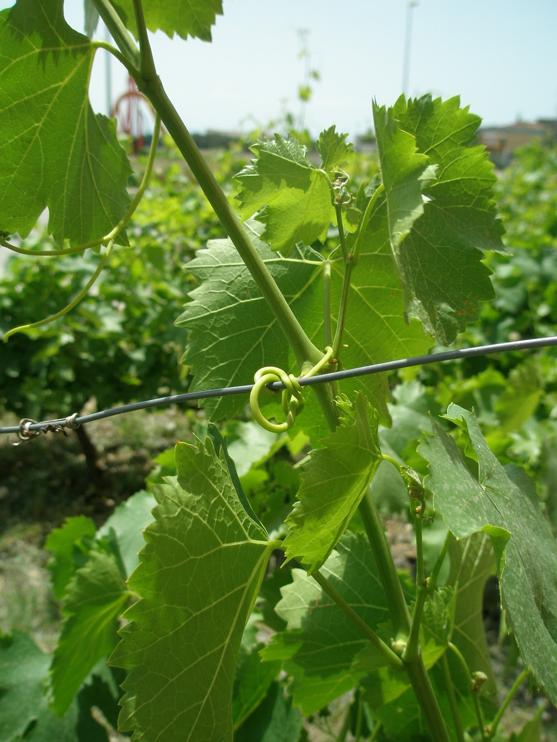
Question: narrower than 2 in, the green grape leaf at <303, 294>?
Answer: no

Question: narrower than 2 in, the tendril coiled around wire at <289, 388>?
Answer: yes

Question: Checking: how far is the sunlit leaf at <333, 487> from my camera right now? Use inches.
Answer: 12.2 in

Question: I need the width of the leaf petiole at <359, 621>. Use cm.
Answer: 0.3 cm

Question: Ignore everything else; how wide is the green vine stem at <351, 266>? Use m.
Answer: 0.004 m

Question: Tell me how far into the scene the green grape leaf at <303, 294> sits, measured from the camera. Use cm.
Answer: 39.8 cm

